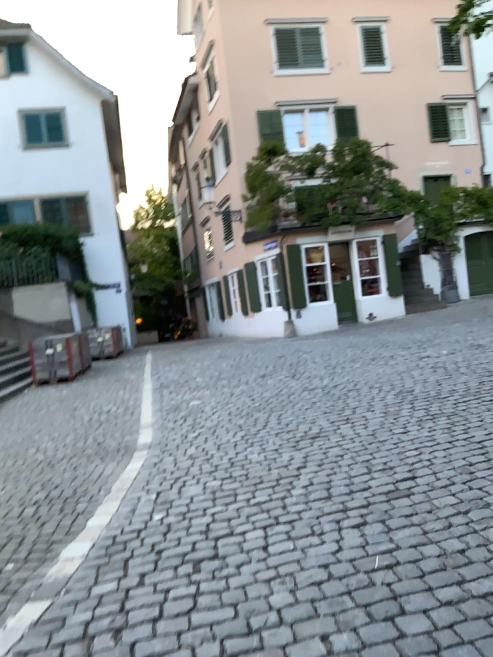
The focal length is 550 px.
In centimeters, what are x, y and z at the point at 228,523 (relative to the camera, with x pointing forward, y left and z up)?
(332, 10, -122)

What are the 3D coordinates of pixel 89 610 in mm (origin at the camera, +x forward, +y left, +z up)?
(2551, 718, -1337)

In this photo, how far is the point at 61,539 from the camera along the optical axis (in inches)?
136

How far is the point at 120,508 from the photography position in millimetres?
3838

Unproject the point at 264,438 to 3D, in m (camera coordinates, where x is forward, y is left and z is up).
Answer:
(4.95, -0.17, -1.05)

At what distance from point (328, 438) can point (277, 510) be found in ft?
4.54

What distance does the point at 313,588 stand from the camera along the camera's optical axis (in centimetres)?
249

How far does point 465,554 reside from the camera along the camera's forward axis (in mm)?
2633

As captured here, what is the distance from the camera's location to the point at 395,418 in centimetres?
495

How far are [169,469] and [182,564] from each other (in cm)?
163

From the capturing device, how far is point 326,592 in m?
2.44

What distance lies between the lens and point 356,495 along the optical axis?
3.47m

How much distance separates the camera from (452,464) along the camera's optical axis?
3.74 metres

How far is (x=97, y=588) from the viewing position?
9.09 ft
